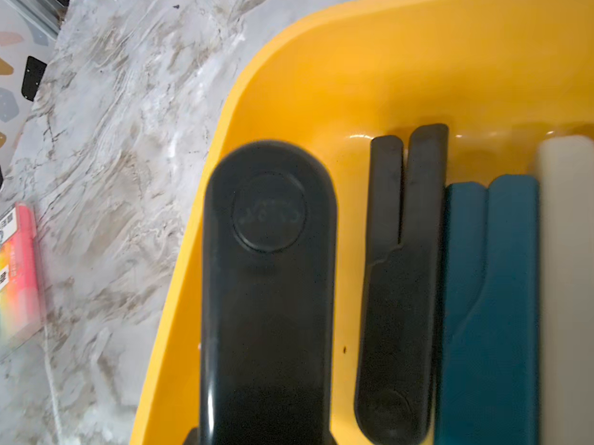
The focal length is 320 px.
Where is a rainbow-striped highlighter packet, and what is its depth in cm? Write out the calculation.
Position in the image: (7, 305)
Edges: (2, 215), (7, 354)
Apparent size = √((7 − 2)² + (354 − 215)²) = 139 px
True size ≈ 13.6 cm
Depth = focal length × true size ÷ apparent size = 320 × 13.6 ÷ 139 = 31.3 cm
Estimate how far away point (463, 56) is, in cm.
13.5
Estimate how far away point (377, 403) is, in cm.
13.8
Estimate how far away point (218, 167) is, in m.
0.07
